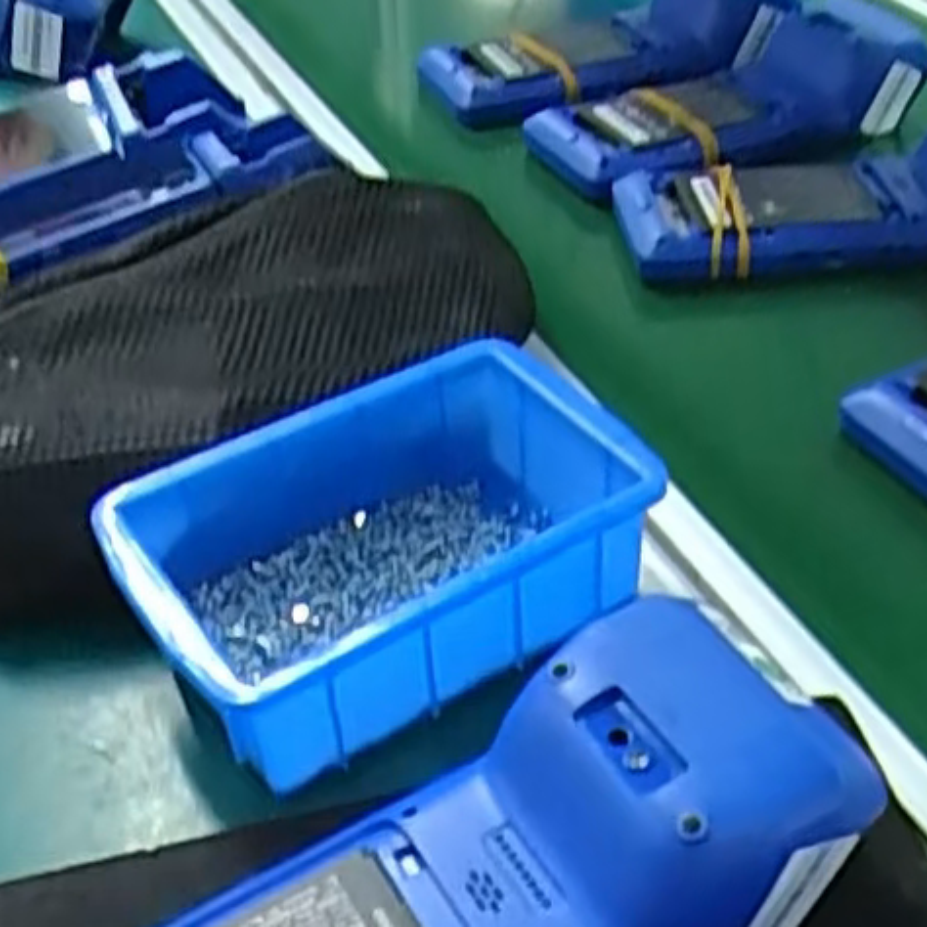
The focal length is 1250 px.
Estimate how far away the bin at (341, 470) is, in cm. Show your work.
Opposite edges: (171, 670), (620, 420)
Real span ≈ 15.7 cm
Apparent span = √((620 - 171)² + (670 - 420)²) = 514 px
Distance = focal length · real span / apparent span = 1250 · 15.7 / 514 = 38.2 cm
